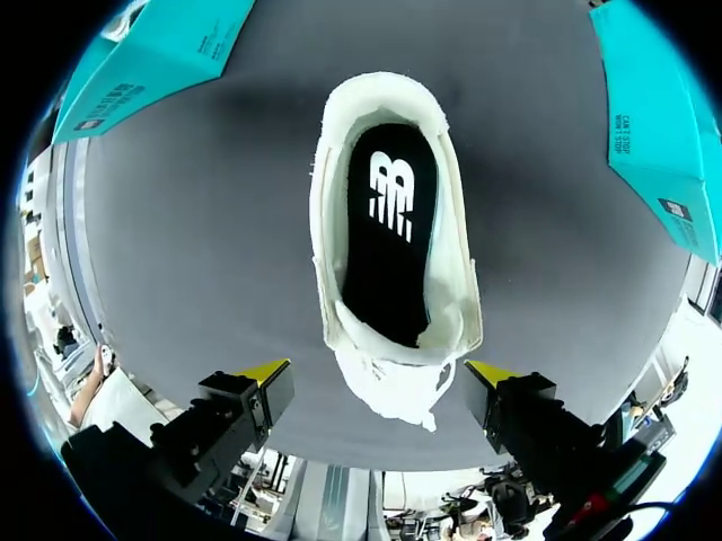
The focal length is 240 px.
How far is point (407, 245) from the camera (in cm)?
15.9
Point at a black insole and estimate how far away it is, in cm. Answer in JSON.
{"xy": [392, 163], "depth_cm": 13.7}
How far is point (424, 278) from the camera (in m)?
0.167
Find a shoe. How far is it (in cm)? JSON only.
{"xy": [395, 265], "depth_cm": 16.8}
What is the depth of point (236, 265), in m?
0.215
